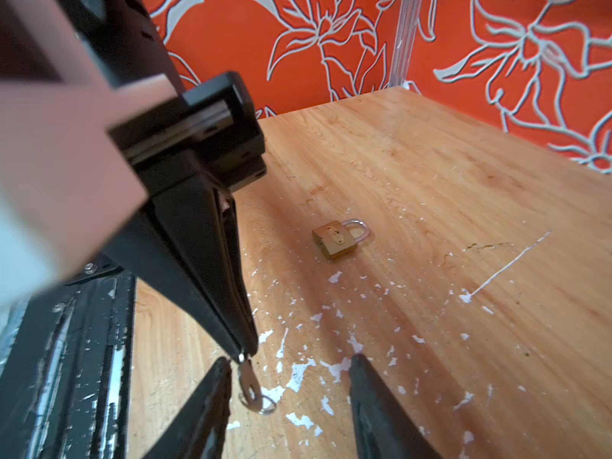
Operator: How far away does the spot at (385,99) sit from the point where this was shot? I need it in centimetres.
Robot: about 70 centimetres
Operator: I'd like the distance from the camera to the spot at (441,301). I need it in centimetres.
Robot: about 29 centimetres
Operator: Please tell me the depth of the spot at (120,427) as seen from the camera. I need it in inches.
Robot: about 9 inches
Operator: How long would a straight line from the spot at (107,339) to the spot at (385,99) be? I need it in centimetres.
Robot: about 75 centimetres
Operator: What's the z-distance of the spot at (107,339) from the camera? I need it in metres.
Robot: about 0.27 metres
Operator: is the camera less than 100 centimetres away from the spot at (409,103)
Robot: yes
